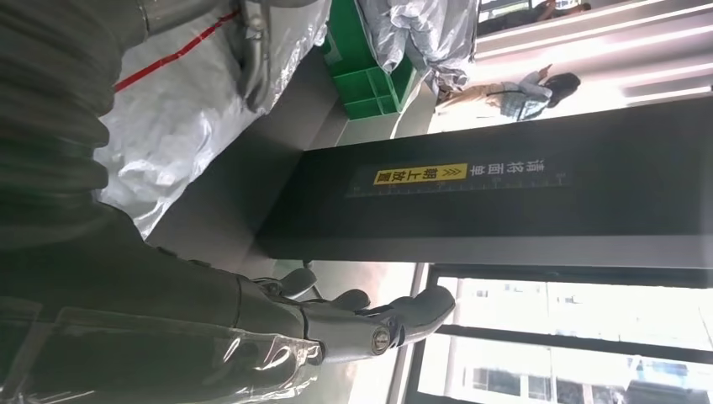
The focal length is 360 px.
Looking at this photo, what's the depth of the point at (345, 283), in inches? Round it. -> The point at (345, 283) sits about 24 inches away.
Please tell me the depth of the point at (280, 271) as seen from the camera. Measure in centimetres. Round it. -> It's 42 centimetres away.
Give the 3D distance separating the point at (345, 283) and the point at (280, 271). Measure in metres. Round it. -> roughly 0.21 metres
